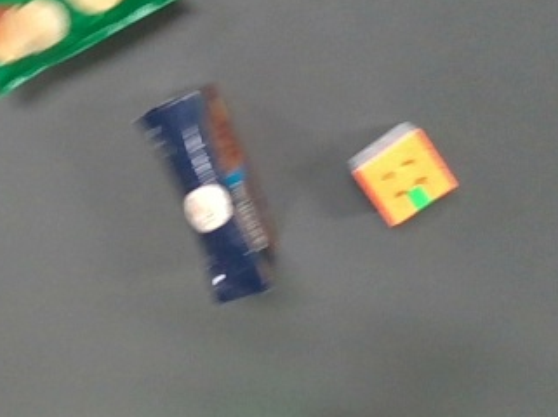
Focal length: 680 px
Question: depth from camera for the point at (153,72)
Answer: 57.8 centimetres.

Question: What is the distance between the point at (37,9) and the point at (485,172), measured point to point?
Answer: 38.9 centimetres.

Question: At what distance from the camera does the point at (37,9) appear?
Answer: 51.1 centimetres.

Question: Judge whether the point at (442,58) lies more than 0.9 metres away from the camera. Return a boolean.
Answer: False

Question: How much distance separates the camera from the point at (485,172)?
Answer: 60.2 centimetres.

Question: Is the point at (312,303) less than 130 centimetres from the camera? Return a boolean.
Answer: True

